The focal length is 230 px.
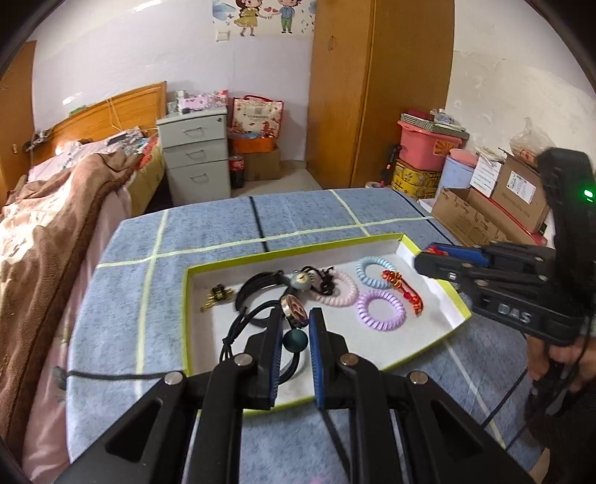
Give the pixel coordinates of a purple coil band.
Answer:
(380, 311)

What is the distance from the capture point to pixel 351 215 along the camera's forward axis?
1.217 feet

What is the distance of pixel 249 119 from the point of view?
133.2 cm

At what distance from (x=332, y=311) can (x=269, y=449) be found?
14.8cm

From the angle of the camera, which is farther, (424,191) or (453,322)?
(424,191)

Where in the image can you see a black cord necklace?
(242,324)

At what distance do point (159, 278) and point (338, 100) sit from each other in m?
1.24

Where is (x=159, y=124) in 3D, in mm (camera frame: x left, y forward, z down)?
(720, 921, -702)

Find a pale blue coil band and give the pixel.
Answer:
(374, 272)

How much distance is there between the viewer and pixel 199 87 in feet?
3.90

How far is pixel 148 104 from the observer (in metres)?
1.07

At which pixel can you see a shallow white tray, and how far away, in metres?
(428, 337), 0.205 metres

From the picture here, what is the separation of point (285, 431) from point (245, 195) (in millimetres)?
1441

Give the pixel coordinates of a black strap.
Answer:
(261, 285)

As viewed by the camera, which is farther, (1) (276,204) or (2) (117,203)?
(2) (117,203)

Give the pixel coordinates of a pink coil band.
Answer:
(337,289)

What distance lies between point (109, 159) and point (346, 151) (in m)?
1.26

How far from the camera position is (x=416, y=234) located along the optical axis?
347 millimetres

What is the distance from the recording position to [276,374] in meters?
0.08

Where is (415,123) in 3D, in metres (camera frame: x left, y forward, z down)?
(-0.559, 0.822, -0.612)

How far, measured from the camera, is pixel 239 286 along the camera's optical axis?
247 mm

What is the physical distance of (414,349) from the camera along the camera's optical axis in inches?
7.69

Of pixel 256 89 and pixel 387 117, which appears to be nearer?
pixel 387 117
